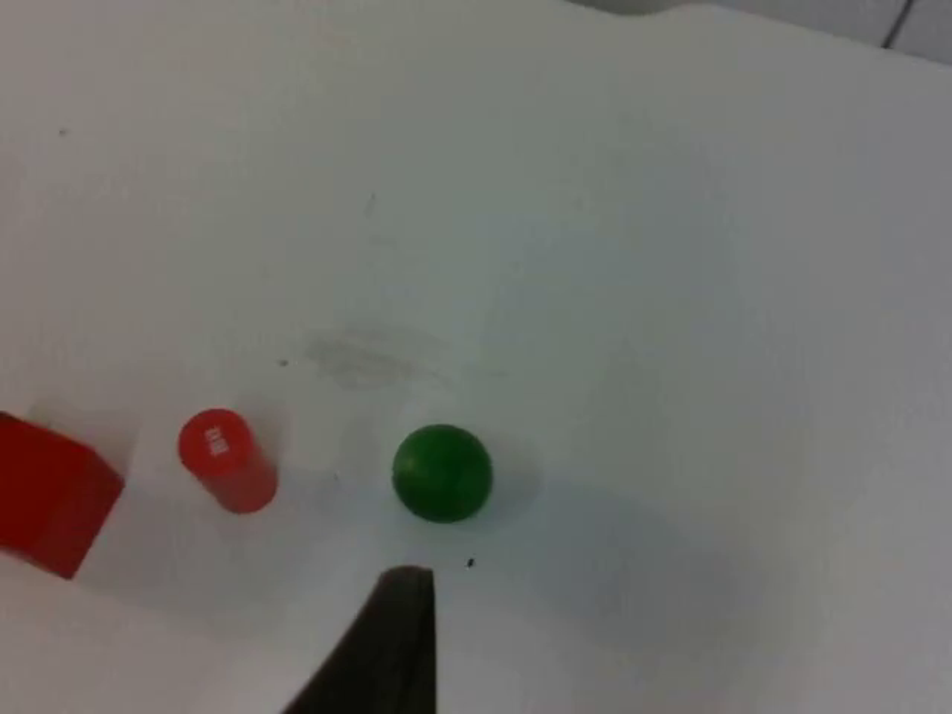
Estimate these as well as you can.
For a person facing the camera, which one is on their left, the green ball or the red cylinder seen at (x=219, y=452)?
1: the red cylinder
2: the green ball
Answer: 2: the green ball
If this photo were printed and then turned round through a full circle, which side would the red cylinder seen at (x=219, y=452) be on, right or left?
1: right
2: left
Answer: 2: left
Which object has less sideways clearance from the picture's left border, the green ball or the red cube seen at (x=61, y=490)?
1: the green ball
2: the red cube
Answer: 2: the red cube
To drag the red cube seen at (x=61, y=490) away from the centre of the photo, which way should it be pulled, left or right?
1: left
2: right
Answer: 1: left
